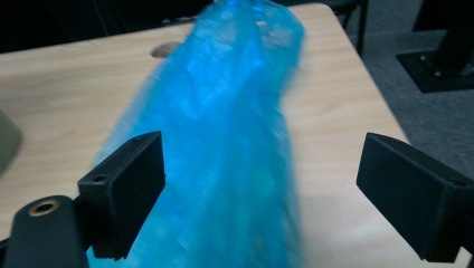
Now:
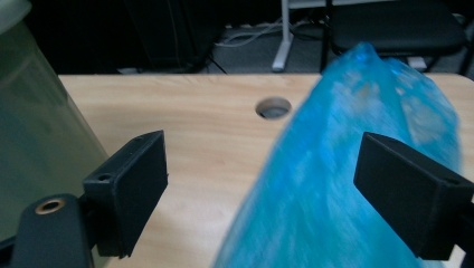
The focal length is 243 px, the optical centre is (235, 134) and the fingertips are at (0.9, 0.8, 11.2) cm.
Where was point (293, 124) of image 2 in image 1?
[172, 58]
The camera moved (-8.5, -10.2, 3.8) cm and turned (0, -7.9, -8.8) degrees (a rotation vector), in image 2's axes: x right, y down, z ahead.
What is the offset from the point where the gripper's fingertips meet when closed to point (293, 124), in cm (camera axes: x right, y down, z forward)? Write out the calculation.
In image 1: (172, 58)
Lens distortion: small
Corrected for the turn = (172, 58) rotated by (0, 7.9, 8.8) degrees = (219, 54)
Disparity in x = 219 - 293 = -74 px
Pixels from centre = 219 - 235 = -16 px
Depth = (focal length * move right - pixels from centre * move ahead) / disparity = (243 * (-8.5) - (-16) * 3.8) / (-74) = (-2065.5 - (-60.8)) / (-74) = -2004.7 / (-74) = 27.1 cm
Right of the camera = (x - centre x) * depth / focal length = (293 - 235) * 27.1 / 243 = 6.5 cm
Down from the camera = (y - centre y) * depth / focal length = (124 - 134) * 27.1 / 243 = -1.1 cm
From the fingertips = (right, down, depth) - fingertips = (6.5, -1.1, 27.1) - (0.9, 0.8, 11.2) = (5.6, -1.9, 15.9) cm
Is that point where the fingertips would close? no
